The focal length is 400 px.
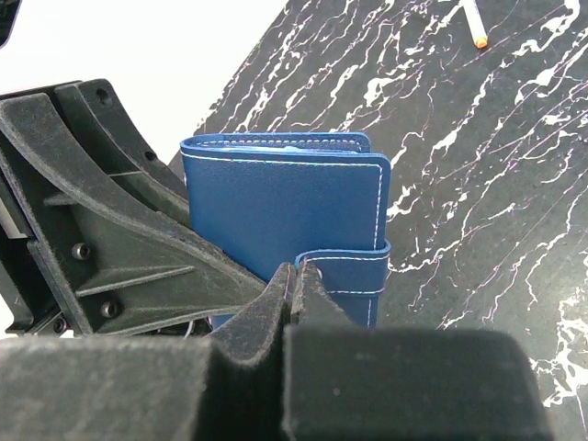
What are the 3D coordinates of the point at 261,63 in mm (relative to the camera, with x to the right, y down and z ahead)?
(-51, -248, 636)

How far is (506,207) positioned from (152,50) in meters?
0.549

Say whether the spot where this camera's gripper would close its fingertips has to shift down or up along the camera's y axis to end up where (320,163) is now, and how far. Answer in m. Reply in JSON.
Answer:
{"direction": "up", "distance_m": 0.039}

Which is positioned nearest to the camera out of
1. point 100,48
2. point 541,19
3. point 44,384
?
point 44,384

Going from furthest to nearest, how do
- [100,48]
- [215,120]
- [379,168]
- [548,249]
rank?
[215,120], [100,48], [548,249], [379,168]

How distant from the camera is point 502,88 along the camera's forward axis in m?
0.404

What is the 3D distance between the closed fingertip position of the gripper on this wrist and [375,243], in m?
0.032

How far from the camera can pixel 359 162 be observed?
138 mm

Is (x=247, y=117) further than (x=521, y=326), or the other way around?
(x=247, y=117)

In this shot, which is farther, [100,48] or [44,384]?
[100,48]

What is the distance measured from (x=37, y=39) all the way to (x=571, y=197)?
0.650 meters

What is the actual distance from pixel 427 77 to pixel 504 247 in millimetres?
220

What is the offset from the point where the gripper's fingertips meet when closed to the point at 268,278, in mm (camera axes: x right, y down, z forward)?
(-11, 5, 17)

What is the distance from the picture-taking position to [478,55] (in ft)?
1.410

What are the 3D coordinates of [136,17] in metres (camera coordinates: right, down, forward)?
(-0.224, -0.290, 0.582)

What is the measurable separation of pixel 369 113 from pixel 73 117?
15.01 inches

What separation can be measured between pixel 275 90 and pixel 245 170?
1.593 ft

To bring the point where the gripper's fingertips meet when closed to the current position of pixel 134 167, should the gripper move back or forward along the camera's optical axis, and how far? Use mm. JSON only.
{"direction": "forward", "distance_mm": 25}

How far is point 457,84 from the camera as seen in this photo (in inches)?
17.05

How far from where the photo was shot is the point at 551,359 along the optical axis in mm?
314

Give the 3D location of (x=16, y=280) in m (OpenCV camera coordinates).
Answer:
(-0.107, 0.023, 0.159)

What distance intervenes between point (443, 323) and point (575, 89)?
25.7cm

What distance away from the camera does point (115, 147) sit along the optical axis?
173 millimetres

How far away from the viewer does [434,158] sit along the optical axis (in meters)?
0.425

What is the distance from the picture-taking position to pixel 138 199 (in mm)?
175

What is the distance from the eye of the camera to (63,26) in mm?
543

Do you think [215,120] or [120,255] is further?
[215,120]
